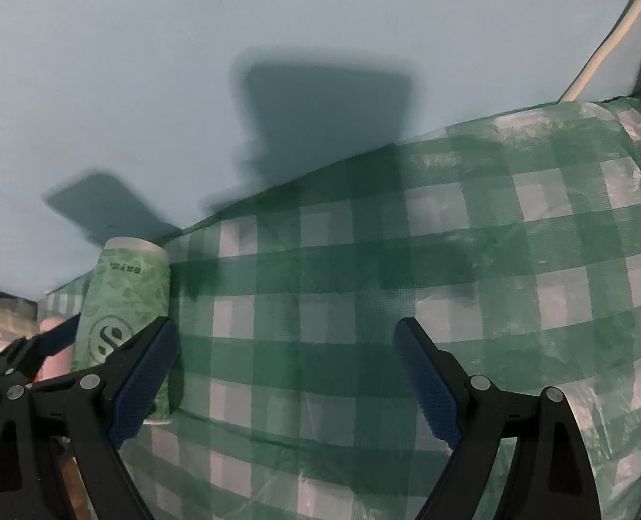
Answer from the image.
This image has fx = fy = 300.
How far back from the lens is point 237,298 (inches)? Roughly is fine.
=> 8
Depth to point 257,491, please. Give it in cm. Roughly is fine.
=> 15
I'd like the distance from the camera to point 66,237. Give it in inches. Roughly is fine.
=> 9
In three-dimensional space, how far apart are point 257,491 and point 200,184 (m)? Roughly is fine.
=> 0.21
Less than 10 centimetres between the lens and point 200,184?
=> no
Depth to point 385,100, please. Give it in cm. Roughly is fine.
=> 14
